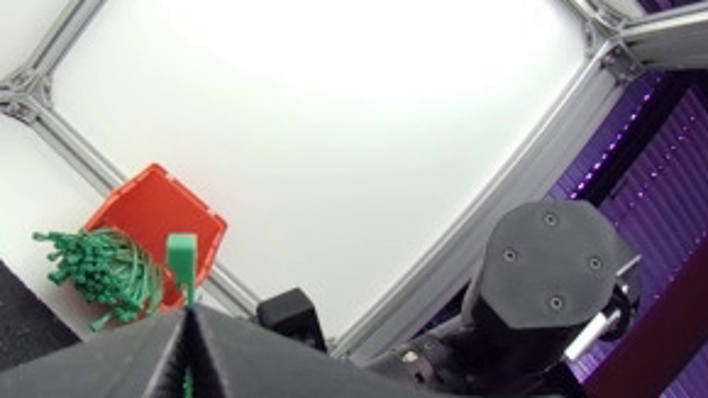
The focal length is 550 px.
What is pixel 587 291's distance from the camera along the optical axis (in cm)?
26.0

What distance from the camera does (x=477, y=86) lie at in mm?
871

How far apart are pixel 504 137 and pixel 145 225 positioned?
0.582 m

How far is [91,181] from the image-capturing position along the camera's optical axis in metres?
0.840

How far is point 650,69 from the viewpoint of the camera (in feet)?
2.609

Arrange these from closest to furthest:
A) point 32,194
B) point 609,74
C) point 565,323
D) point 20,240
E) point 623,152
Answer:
1. point 565,323
2. point 20,240
3. point 32,194
4. point 609,74
5. point 623,152

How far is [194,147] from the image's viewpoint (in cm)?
87.4

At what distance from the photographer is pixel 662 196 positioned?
2.654 m

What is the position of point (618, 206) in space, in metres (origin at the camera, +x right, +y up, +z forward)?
(1.397, -0.052, 2.651)

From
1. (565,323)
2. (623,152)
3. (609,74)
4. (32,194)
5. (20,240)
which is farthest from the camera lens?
(623,152)

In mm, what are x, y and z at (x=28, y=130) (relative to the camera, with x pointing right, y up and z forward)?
(-533, 113, 795)

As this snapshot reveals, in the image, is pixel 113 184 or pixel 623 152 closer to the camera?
pixel 113 184

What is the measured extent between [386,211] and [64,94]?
0.586 meters

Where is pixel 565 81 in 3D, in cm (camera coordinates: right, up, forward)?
(36.5, 18.5, 87.4)

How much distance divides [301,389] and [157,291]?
1.933 ft

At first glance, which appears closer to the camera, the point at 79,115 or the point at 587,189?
the point at 79,115

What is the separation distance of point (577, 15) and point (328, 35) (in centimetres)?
43.0

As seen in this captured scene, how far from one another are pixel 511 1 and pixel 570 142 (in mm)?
242

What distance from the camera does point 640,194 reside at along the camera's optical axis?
2.648 meters

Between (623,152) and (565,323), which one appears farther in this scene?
(623,152)

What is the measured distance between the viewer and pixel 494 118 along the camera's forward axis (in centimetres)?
88.1

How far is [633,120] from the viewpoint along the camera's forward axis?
8.578 feet

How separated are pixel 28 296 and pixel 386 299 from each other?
564mm
